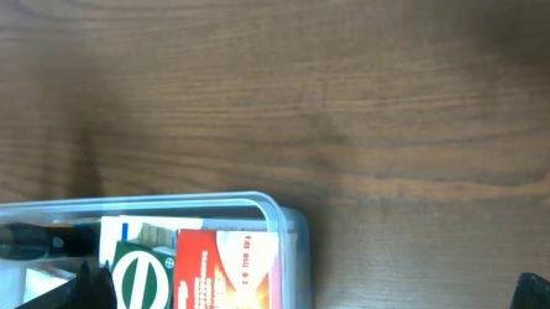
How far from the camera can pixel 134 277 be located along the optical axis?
0.333 m

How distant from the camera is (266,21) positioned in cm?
38.5

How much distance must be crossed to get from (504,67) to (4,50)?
22.19 inches

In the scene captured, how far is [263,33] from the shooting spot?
0.385 m

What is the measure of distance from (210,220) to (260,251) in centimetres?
5.3

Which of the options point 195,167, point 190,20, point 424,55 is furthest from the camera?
point 190,20

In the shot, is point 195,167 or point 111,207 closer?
point 111,207

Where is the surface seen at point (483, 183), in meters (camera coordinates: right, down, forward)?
(0.159, 0.022, 0.291)

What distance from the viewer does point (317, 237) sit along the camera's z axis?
337mm

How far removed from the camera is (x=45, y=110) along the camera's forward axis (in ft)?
1.585

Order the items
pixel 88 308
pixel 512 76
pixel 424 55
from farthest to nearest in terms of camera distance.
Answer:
pixel 424 55 > pixel 512 76 > pixel 88 308

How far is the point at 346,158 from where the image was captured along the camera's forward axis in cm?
33.6

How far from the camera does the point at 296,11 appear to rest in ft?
1.228

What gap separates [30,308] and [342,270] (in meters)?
0.275

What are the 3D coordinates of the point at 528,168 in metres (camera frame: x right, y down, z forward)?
(0.188, 0.011, 0.280)

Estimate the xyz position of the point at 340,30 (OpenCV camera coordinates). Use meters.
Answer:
(0.059, -0.111, 0.354)

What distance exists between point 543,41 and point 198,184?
1.040 ft

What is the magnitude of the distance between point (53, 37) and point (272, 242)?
1.273 ft

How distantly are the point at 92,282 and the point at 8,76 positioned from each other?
524 millimetres

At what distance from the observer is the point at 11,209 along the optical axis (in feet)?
1.116

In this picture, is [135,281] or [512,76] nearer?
[512,76]

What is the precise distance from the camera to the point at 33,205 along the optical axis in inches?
13.34
